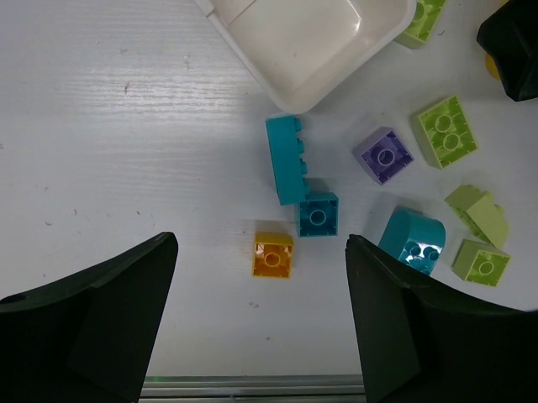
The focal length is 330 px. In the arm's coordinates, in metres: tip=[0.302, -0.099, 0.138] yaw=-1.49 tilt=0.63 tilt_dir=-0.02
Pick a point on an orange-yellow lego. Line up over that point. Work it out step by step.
Orange-yellow lego: at (273, 248)
Where the gripper would land: (251, 185)
Gap right in the image: about 0.017 m
Gap up in the image: about -0.049 m
Image right, in the arm's axes = (cos(yaw), sin(yaw)) = (cos(-1.49), sin(-1.49)) = (0.081, -0.997)
Image up, in the arm's axes = (-sin(yaw), cos(yaw)) = (0.997, 0.081)
Move = gap right * image right + gap up * image up = 0.017 * (0.081, -0.997) + (-0.049) * (0.997, 0.081) = (-0.047, -0.021) m
New position = tip + move = (0.302, -0.099) + (-0.047, -0.021) = (0.255, -0.120) m
Length of the move = sqrt((-0.047)^2 + (-0.021)^2) = 0.051 m
Already lined up (within 0.02 m)? 0.051 >= 0.02, so no
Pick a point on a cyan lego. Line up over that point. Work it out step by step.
Cyan lego: at (414, 238)
Where the gripper would land: (251, 185)
Gap right in the image: about 0.123 m
Gap up in the image: about -0.034 m
Image right, in the arm's axes = (cos(yaw), sin(yaw)) = (cos(-1.49), sin(-1.49)) = (0.081, -0.997)
Image up, in the arm's axes = (-sin(yaw), cos(yaw)) = (0.997, 0.081)
Move = gap right * image right + gap up * image up = 0.123 * (0.081, -0.997) + (-0.034) * (0.997, 0.081) = (-0.024, -0.125) m
New position = tip + move = (0.302, -0.099) + (-0.024, -0.125) = (0.278, -0.224) m
Length of the move = sqrt((-0.024)^2 + (-0.125)^2) = 0.127 m
Already lined up (within 0.02 m)? 0.127 >= 0.02, so no
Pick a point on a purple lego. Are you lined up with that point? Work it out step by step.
Purple lego: at (382, 154)
Where the gripper would land: (251, 185)
Gap right in the image: about 0.099 m
Gap up in the image: about 0.028 m
Image right, in the arm's axes = (cos(yaw), sin(yaw)) = (cos(-1.49), sin(-1.49)) = (0.081, -0.997)
Image up, in the arm's axes = (-sin(yaw), cos(yaw)) = (0.997, 0.081)
Move = gap right * image right + gap up * image up = 0.099 * (0.081, -0.997) + 0.028 * (0.997, 0.081) = (0.036, -0.096) m
New position = tip + move = (0.302, -0.099) + (0.036, -0.096) = (0.338, -0.195) m
Length of the move = sqrt(0.036^2 + (-0.096)^2) = 0.103 m
Lined up (within 0.02 m)? 0.103 >= 0.02, so no
